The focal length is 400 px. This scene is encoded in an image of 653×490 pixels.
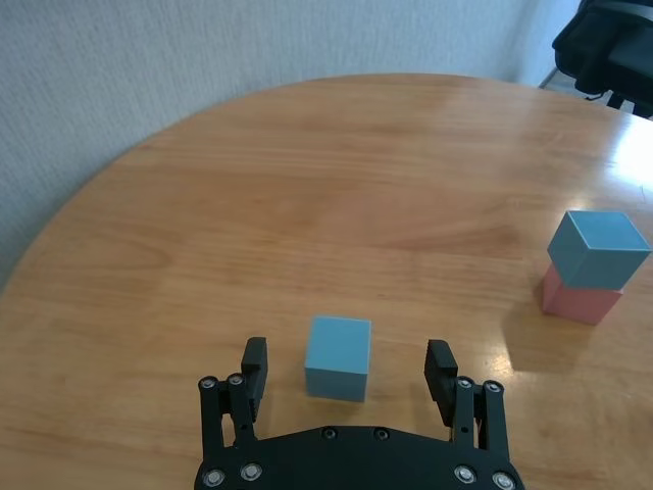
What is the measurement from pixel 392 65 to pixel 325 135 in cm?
43.1

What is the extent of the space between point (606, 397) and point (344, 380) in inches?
5.38

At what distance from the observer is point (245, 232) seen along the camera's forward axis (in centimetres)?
29.7

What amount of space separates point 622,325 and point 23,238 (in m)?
0.449

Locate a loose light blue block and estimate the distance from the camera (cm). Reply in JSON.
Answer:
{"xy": [339, 357], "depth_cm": 18.9}

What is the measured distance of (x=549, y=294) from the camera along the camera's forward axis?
235 millimetres

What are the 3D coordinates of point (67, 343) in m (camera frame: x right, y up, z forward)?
(-0.149, -0.055, 0.232)

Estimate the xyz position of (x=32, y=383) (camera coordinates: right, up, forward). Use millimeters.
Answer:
(-157, -73, 215)

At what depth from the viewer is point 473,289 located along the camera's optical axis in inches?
10.03

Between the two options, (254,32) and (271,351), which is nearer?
(271,351)

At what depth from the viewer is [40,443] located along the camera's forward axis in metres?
0.193

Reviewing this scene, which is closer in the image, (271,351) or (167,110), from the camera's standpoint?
(271,351)

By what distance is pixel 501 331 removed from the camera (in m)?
0.232

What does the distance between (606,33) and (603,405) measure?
151.1 cm

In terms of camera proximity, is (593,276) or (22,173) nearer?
(593,276)

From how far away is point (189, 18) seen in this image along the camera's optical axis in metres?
0.380

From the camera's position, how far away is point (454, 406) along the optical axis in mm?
139

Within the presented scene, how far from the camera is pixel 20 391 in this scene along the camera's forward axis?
0.694ft
